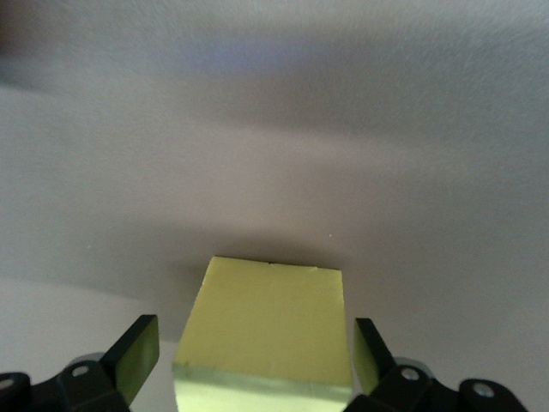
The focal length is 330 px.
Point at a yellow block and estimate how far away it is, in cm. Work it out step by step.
Location: (262, 348)
Edge pixels: (184, 334), (345, 334)
Size in pixels = 345 - 184 = 161 px
True size ≈ 6.1 cm
Depth = focal length × true size / size in pixels = 330 × 6.1 / 161 = 12.5 cm
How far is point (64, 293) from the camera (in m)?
0.178
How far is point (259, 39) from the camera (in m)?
0.111
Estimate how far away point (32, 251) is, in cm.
16.3
